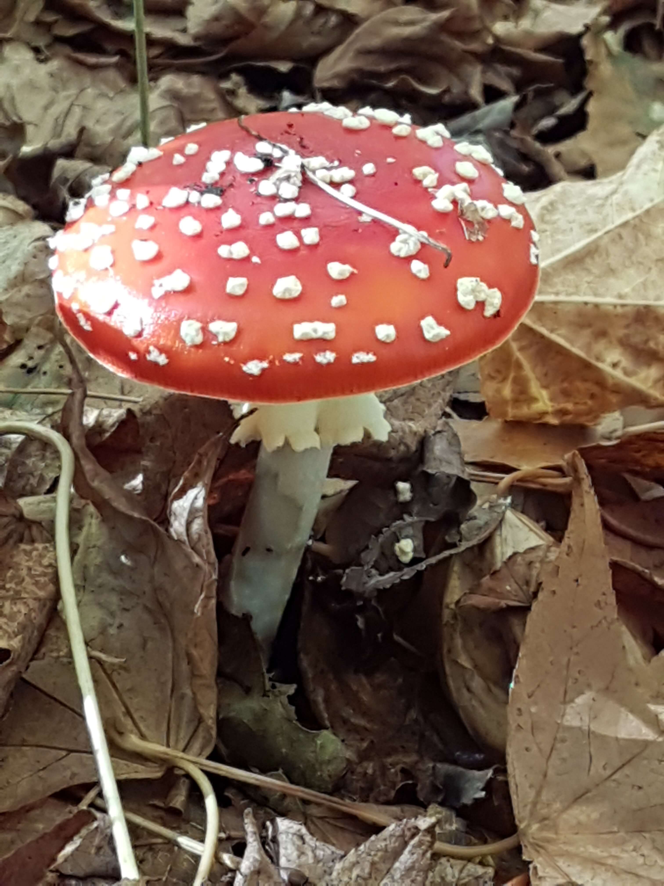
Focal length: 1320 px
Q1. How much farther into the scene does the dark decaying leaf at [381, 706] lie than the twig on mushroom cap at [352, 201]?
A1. It's 6.4 centimetres farther away.

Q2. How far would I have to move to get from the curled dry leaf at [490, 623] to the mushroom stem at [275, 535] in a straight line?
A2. Just about 5.7 centimetres.

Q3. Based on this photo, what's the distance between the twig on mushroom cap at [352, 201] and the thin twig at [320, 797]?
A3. Looks like 13.0 centimetres.

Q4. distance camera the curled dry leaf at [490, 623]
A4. Roughly 32.4 centimetres from the viewpoint.

